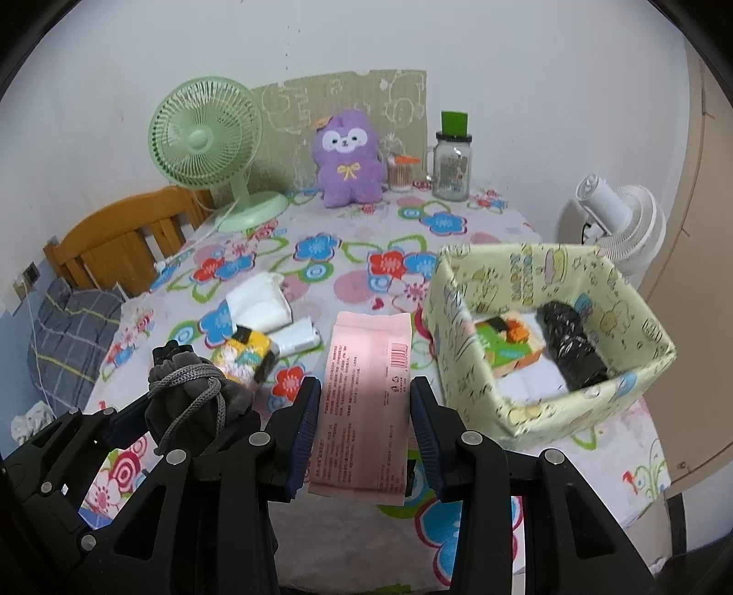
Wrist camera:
Distance, the flowered tablecloth located at (321, 256) to the pink packet located at (367, 403) (inches)? Answer in JSON.
Answer:
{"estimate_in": 12.9}
I'm wondering how far the yellow patterned pack located at (245, 355) is from the black bag located at (568, 348). (in inches) Answer in JSON.
Answer:
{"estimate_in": 12.1}
Please report the distance between the lens and the yellow patterned pack located at (245, 355). (in inches) Answer in JSON.
Answer:
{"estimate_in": 9.7}
how far away is the flowered tablecloth located at (321, 256) from the camera in this shot
(in inches) Answer in JSON.
Answer:
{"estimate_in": 16.2}
dist the pale yellow cartoon box located at (541, 412) to pixel (360, 177) (inches)? Answer in JSON.
Answer:
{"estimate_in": 19.8}
which is nearer, pixel (334, 480) or the black bag located at (568, 348)
Answer in JSON.
Answer:
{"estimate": "pixel (334, 480)"}
